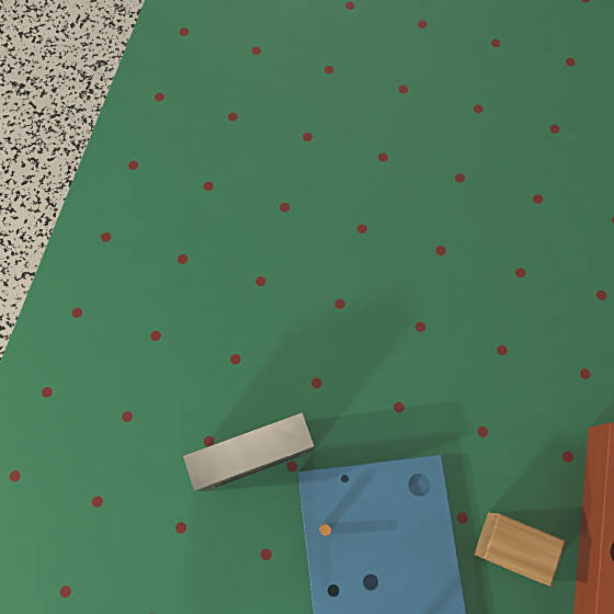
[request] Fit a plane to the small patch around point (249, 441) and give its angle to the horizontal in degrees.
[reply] 0°
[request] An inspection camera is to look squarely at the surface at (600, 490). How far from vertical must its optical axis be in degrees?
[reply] 89°
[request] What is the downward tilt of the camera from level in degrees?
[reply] 76°
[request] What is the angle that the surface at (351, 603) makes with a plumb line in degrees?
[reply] 90°
